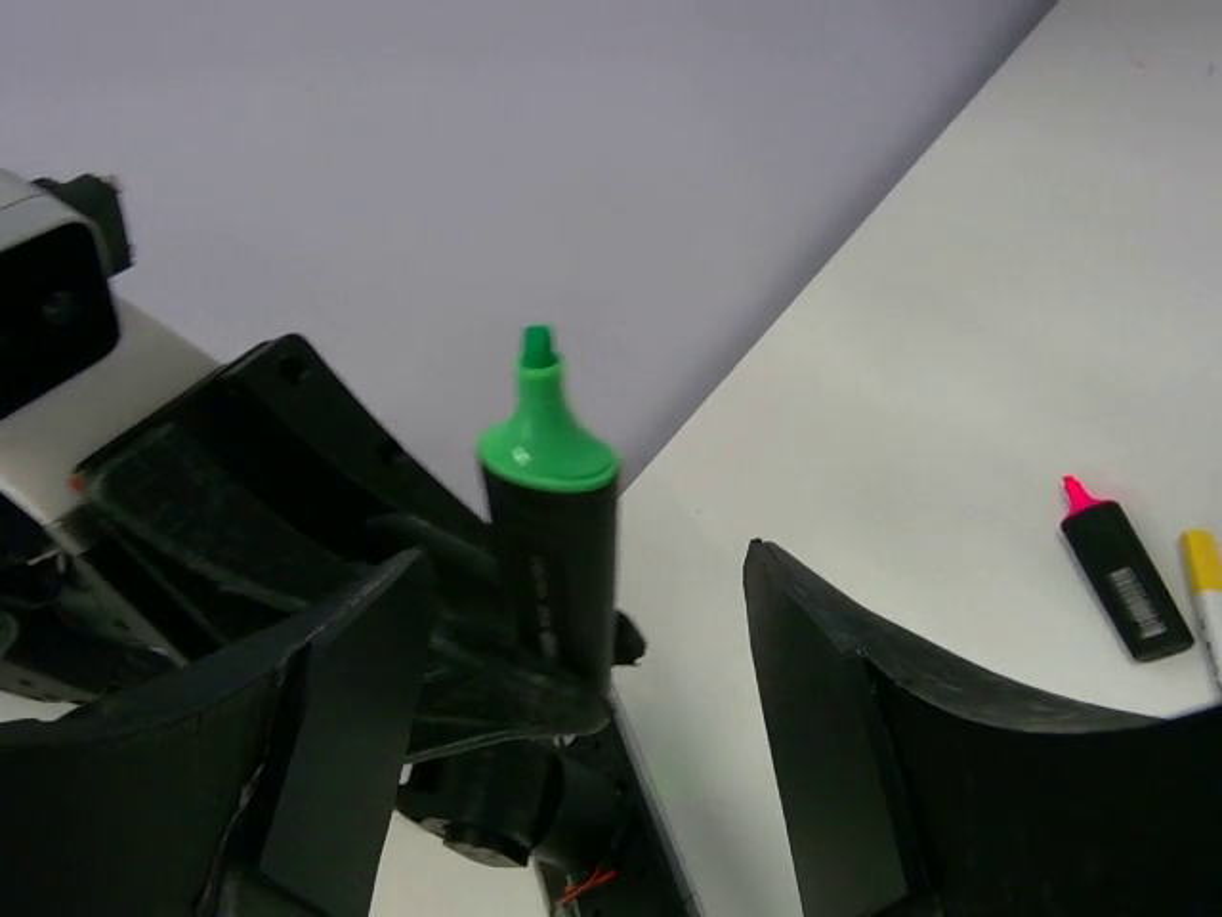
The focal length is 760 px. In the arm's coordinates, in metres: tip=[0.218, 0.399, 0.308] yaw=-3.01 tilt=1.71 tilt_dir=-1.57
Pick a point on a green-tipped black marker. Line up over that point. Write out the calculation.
Green-tipped black marker: pixel (548, 472)
Going straight down, the gripper lands at: (588, 562)
Gap right in the image ≈ 0.011 m, ignoring height (the point only appears left of the landing spot because of the viewpoint)
Gap up in the image ≈ 0.000 m
Image right, in the arm's axes = (cos(yaw), sin(yaw)) = (cos(-3.01), sin(-3.01)) = (-0.991, -0.131)
Image up, in the arm's axes = (-sin(yaw), cos(yaw)) = (0.131, -0.991)
Move = gap right · image right + gap up · image up = 0.011 · (-0.991, -0.131) + 0.000 · (0.131, -0.991) = (-0.011, -0.001) m
Goal = tip + move = (0.218, 0.399) + (-0.011, -0.001) = (0.207, 0.398) m
Length of the move = √((-0.011)² + (-0.001)²) = 0.011 m
Lined up already (within 0.02 m)? 0.011 < 0.02, so yes
